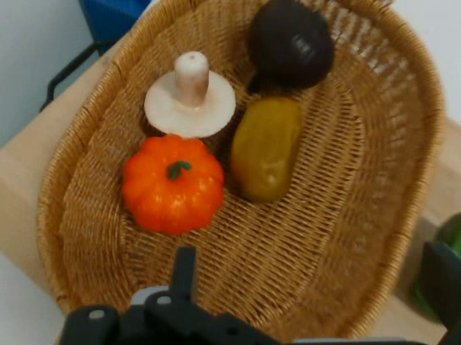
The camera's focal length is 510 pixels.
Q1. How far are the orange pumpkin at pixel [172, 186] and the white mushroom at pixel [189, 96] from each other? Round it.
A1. Around 0.08 meters.

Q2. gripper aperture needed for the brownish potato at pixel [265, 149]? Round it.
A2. Around 0.05 meters.

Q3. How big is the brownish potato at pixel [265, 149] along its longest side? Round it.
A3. Around 0.09 meters.

